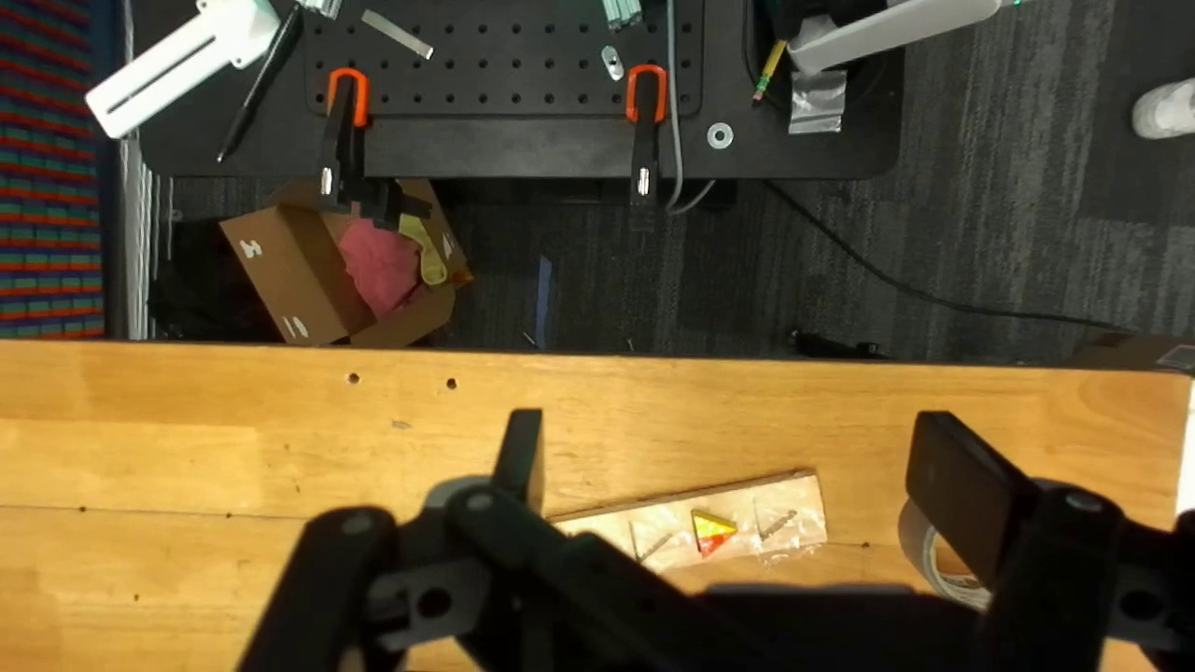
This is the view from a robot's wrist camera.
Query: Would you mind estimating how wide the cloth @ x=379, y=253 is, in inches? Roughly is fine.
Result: 6
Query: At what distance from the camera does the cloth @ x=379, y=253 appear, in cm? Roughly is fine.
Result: 135
